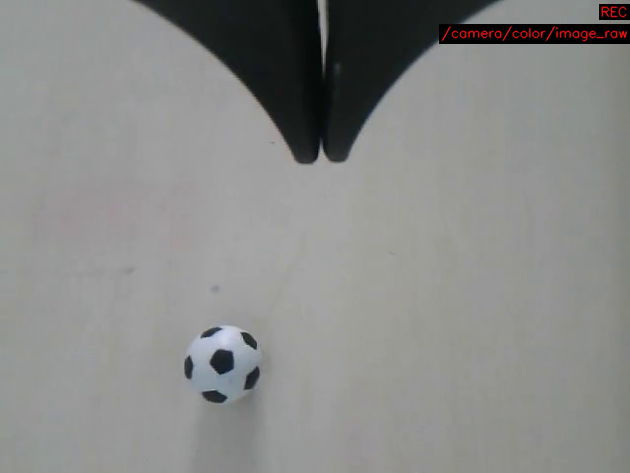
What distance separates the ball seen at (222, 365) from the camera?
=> 205 millimetres
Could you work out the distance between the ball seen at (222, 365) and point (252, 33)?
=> 161 millimetres
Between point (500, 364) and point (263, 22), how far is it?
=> 201 millimetres
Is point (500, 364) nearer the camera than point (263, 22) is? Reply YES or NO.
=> NO
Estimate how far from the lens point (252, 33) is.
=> 67 millimetres
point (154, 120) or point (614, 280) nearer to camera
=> point (614, 280)
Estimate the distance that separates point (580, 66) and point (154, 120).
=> 232 millimetres
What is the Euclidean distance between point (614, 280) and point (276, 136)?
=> 182 millimetres
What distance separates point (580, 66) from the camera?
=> 252 millimetres
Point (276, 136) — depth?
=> 268 millimetres
